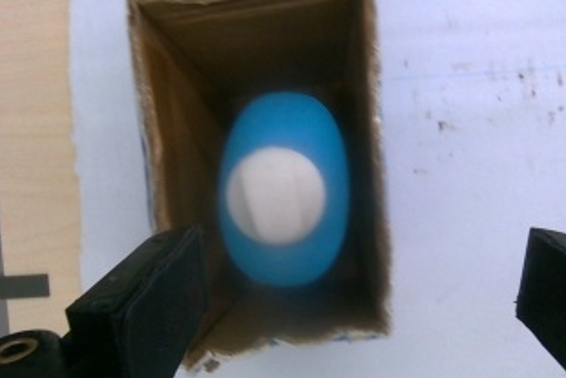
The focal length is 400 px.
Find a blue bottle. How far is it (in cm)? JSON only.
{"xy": [285, 214], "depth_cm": 12.7}
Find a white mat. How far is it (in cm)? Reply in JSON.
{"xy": [519, 128], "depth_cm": 32.3}
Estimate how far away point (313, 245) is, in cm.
14.2
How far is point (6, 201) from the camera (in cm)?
33.5
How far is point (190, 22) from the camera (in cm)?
18.3
